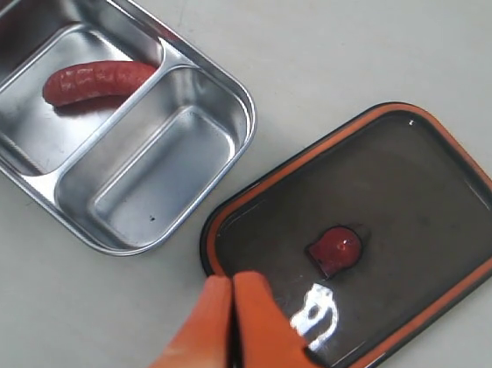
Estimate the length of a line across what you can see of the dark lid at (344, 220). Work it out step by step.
Physical size ≈ 16.2 cm
Opposite edges: (293, 156), (428, 326)
Size in the image = √((428 - 293)² + (326 - 156)²) = 217 px
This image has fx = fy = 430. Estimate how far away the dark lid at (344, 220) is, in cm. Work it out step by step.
Distance from the camera = focal length · physical size / size in the image = 430 · 16.2 / 217 = 32.1 cm
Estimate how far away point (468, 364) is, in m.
0.315
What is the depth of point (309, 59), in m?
0.389
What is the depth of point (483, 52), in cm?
39.3
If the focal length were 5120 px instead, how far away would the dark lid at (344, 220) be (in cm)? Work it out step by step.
Distance from the camera = focal length · physical size / size in the image = 5120 · 16.2 / 217 = 382.2 cm
